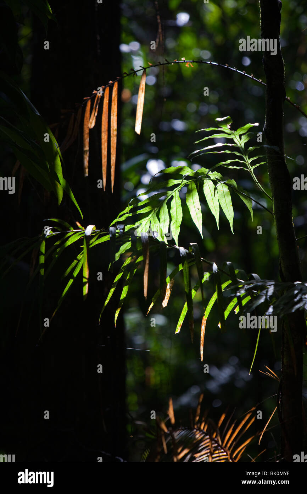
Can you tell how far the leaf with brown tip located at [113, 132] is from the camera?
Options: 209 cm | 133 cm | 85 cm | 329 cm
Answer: 133 cm
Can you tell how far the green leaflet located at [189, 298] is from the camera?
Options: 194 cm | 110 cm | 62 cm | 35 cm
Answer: 110 cm
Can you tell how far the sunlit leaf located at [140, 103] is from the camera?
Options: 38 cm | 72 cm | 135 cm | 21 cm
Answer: 135 cm
